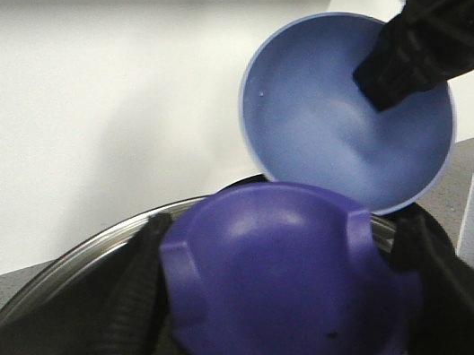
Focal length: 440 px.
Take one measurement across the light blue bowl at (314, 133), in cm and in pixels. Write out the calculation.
Real size ≈ 14.8 cm
Opposite edges: (245, 75), (453, 139)
Size in the image = √((453 − 245)² + (139 − 75)²) = 218 px
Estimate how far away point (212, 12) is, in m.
0.462
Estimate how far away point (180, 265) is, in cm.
8.8
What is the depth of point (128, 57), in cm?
43.1
